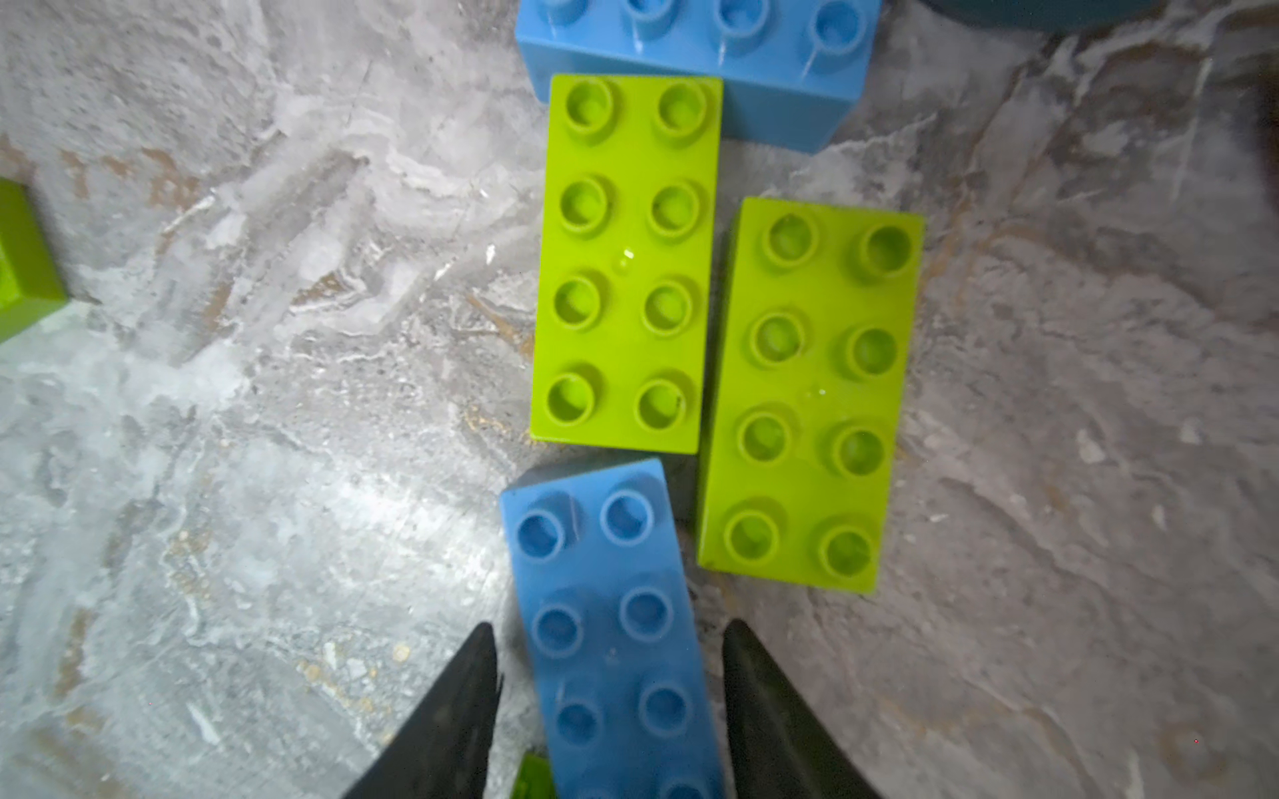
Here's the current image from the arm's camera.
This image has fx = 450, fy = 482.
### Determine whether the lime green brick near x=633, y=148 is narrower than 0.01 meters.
No.

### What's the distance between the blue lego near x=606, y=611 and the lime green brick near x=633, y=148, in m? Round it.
Approx. 0.08 meters.

